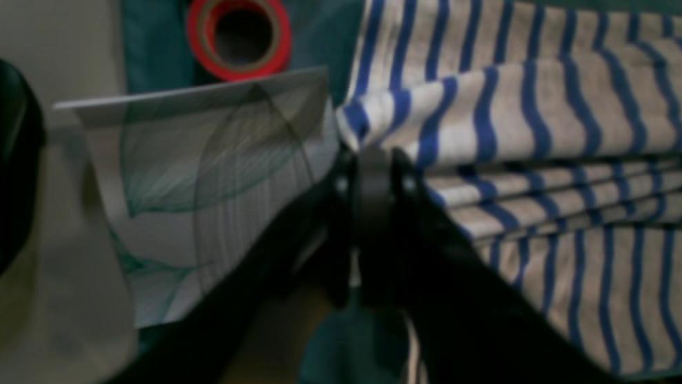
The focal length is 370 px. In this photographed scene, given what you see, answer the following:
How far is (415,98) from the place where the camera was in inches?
7.12

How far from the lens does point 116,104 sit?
187mm

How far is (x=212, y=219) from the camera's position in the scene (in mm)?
200

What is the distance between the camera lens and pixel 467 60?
0.656 ft

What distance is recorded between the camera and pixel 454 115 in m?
0.19

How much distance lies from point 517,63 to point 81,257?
0.832 ft

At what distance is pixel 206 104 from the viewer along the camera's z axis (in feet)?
0.63

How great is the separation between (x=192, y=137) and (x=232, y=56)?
0.160 feet

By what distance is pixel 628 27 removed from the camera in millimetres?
197

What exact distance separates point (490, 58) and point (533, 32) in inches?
1.09

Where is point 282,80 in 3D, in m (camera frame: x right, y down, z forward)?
(-0.029, -0.055, 0.191)

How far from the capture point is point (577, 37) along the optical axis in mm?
198

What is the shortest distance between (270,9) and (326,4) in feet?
0.10

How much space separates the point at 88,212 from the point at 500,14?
0.24 m

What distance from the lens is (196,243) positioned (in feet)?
0.66

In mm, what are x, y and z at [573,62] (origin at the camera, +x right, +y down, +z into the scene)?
(126, -70, 194)

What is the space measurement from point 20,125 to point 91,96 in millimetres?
34

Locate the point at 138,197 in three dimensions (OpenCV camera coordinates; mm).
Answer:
(-102, 3, 198)
